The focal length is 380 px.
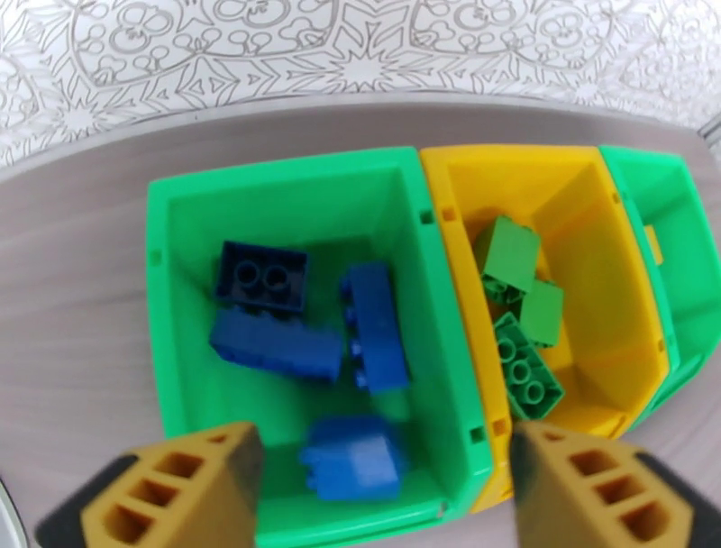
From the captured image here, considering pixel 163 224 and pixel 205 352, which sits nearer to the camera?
pixel 163 224

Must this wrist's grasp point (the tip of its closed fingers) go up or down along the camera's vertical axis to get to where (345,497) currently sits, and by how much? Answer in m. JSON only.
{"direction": "down", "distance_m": 0.062}

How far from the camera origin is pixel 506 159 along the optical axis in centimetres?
17.3

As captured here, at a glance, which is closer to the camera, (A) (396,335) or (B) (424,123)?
(A) (396,335)

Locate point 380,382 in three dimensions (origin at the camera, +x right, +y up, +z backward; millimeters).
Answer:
(2, -57, -172)

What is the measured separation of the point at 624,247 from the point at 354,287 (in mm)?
150

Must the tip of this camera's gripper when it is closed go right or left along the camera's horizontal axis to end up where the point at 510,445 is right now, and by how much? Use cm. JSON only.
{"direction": "right", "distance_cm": 3.5}

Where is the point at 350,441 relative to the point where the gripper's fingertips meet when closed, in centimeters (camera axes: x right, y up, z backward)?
(-1.4, -2.9, -5.8)

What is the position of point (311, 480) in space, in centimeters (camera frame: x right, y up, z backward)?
(-3.1, -10.3, -15.2)

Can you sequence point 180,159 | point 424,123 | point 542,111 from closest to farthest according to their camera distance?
point 180,159
point 424,123
point 542,111

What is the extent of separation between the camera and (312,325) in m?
0.206

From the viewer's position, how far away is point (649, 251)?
0.173m

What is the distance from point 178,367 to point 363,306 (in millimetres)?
91

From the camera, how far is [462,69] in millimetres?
282

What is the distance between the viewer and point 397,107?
0.872 ft

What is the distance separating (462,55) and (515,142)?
0.275ft

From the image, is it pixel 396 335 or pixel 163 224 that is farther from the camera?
pixel 396 335

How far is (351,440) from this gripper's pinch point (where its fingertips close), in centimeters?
6.6

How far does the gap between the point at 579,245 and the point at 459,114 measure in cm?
13.7

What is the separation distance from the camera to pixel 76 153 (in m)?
0.209

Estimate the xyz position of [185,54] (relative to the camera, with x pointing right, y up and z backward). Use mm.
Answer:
(-133, 143, -203)

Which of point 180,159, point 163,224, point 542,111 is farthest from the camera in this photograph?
point 542,111

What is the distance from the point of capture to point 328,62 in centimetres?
25.1

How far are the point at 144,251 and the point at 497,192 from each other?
21.8 cm

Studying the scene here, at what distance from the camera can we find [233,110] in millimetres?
254

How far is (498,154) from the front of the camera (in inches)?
6.78

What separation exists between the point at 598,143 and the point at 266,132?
0.301m
